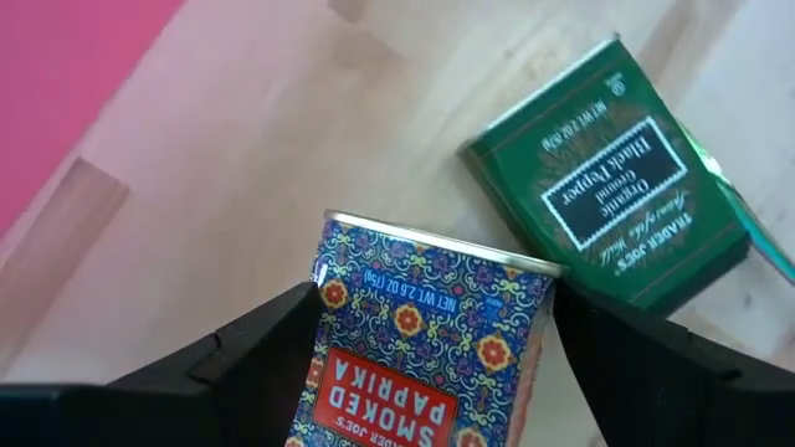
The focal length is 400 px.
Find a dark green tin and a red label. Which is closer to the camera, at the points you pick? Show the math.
Dark green tin: pixel (594, 178), depth ~ 12.1 cm
Red label: pixel (377, 407), depth ~ 10.1 cm
Depths: 10.1 < 12.1
Closer: red label
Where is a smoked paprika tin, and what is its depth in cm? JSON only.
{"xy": [437, 302], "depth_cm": 9.8}
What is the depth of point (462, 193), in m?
0.15
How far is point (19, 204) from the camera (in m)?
0.14
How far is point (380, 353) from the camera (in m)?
0.10
